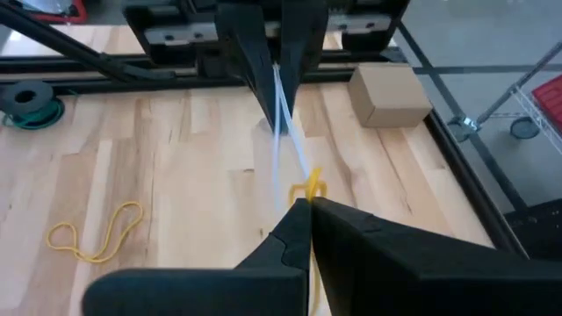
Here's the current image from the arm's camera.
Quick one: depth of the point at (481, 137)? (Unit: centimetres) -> 149.9 centimetres
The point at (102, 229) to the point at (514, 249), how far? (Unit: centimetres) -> 53.9 centimetres
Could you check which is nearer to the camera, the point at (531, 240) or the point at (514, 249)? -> the point at (514, 249)
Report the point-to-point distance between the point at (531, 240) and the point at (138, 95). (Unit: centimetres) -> 80.8 centimetres
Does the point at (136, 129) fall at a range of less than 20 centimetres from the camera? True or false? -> false
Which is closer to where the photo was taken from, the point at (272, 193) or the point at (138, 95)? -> the point at (272, 193)
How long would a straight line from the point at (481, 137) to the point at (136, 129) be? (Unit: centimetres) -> 166.9 centimetres
